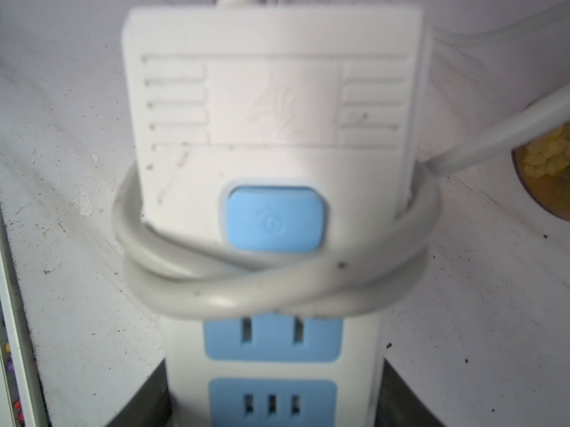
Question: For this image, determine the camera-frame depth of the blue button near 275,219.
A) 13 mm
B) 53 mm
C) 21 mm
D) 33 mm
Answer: B

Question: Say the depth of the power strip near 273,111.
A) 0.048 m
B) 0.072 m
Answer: A

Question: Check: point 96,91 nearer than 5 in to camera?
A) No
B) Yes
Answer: A

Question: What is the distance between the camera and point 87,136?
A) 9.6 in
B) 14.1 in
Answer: A

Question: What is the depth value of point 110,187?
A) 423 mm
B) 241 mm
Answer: B

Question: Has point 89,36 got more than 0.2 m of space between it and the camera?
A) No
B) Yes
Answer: B

